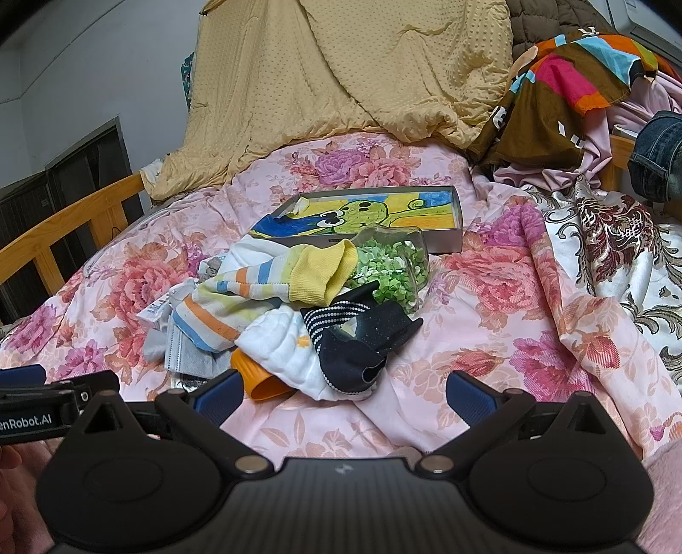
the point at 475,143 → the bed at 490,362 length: 53.5 cm.
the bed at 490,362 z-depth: 25.6 cm.
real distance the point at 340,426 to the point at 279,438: 5.1 cm.
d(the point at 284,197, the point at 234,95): 60.9 cm.
